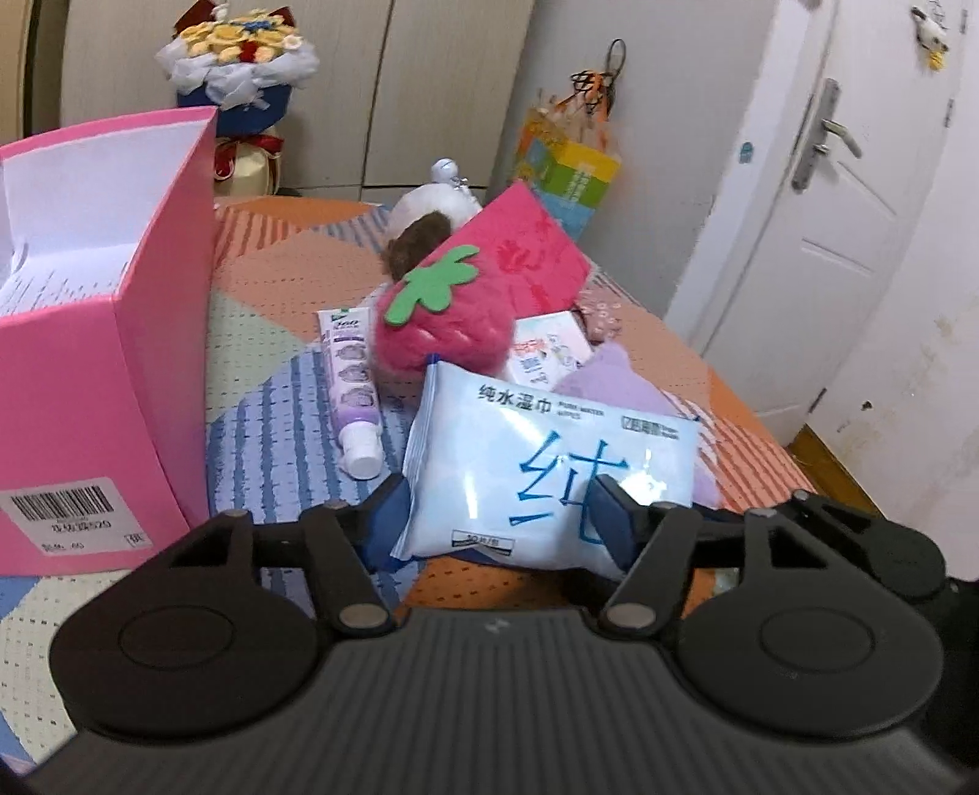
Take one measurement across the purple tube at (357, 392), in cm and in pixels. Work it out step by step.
True size ~ 2.2 cm
Edges: (329, 396), (376, 391)
Size in the image = sqrt((376 - 329)**2 + (396 - 391)**2) = 47 px
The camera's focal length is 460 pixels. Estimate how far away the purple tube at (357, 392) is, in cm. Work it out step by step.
Distance from the camera = focal length * true size / size in the image = 460 * 2.2 / 47 = 21.5 cm
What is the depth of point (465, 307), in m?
0.18
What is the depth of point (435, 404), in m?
0.16
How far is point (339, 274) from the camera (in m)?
0.31
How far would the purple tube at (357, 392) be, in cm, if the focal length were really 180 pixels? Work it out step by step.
Distance from the camera = focal length * true size / size in the image = 180 * 2.2 / 47 = 8.4 cm
